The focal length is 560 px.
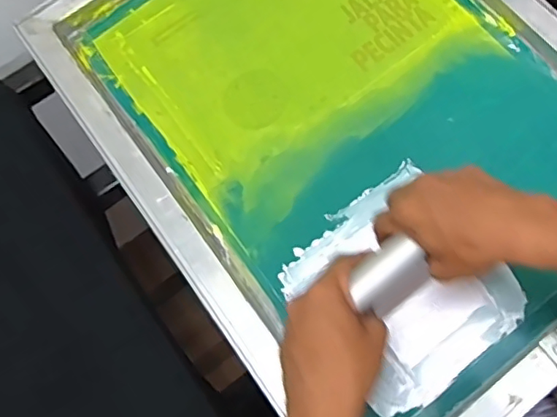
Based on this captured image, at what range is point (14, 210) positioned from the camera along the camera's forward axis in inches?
24.61

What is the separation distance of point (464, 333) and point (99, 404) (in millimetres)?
358

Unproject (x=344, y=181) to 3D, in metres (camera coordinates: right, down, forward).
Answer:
(0.071, -0.028, 0.575)

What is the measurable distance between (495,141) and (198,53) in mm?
350

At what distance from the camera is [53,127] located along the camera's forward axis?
2.361 feet

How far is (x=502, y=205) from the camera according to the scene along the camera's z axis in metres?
0.344

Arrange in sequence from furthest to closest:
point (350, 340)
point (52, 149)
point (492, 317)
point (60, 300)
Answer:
1. point (52, 149)
2. point (60, 300)
3. point (492, 317)
4. point (350, 340)

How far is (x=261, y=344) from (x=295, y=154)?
197 mm

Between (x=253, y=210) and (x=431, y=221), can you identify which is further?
(x=253, y=210)

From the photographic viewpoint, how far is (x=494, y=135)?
0.555 m

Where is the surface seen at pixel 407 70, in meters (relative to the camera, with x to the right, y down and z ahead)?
(0.143, -0.152, 0.595)

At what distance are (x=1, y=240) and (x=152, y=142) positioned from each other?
16.8 cm

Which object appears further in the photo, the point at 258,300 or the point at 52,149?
the point at 52,149

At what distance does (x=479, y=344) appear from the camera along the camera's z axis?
1.633ft

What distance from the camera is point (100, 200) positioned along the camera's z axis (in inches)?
27.93

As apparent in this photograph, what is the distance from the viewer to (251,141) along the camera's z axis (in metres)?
0.617

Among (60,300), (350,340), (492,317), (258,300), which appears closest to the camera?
(350,340)

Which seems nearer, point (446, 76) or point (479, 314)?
point (479, 314)

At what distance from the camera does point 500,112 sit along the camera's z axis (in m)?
0.559

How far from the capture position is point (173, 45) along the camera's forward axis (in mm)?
681

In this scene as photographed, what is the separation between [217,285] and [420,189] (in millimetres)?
239

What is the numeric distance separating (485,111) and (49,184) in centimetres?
47.1

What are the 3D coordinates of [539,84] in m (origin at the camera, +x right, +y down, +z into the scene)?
(0.278, -0.133, 0.553)
